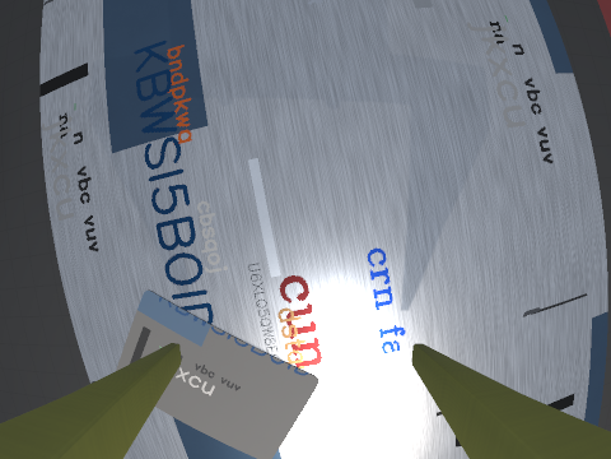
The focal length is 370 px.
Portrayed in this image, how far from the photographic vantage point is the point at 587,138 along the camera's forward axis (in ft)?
0.463

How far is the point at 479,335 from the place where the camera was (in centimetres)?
14.8

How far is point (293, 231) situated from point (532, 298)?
11.3cm

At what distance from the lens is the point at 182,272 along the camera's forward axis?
15.1 centimetres

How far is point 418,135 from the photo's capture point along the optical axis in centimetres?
14.5

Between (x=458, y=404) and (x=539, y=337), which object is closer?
(x=458, y=404)

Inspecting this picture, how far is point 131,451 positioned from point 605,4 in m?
1.665

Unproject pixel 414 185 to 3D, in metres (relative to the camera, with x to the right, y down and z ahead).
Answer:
(0.044, -0.018, 0.146)

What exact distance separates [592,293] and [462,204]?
88 mm

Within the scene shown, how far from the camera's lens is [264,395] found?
0.152 meters

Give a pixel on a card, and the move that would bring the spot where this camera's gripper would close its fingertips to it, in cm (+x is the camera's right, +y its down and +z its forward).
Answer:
(220, 379), offset (-3.4, 2.1, 2.5)

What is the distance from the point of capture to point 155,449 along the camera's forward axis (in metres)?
0.157

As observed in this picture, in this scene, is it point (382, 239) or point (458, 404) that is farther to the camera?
point (382, 239)

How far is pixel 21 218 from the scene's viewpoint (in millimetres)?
156

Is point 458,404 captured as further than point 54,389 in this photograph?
No

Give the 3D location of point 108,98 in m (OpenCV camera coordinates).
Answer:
(-0.091, -0.061, 0.149)

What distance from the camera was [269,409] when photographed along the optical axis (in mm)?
152

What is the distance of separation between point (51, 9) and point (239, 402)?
230 mm
